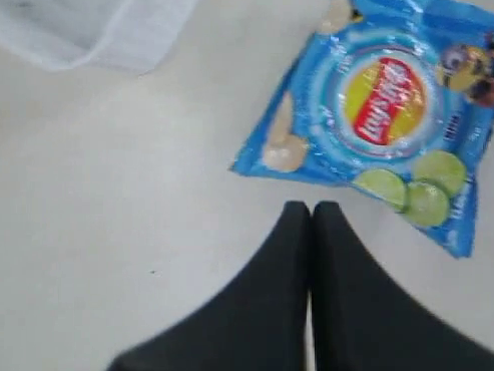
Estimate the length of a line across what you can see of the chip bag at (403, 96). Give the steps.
Real span ≈ 9.8 cm
Endpoints: (300, 55), (490, 132)
Apparent span = √((490 − 300)² + (132 − 55)²) = 205 px
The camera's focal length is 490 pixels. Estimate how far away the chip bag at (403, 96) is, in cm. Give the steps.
Depth = focal length × real span ÷ apparent span = 490 × 9.8 ÷ 205 = 23.4 cm
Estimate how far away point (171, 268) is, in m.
0.28
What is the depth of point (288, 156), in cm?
24.5
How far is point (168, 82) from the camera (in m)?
0.29
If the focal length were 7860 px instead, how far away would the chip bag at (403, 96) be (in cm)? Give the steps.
Depth = focal length × real span ÷ apparent span = 7860 × 9.8 ÷ 205 = 375.7 cm
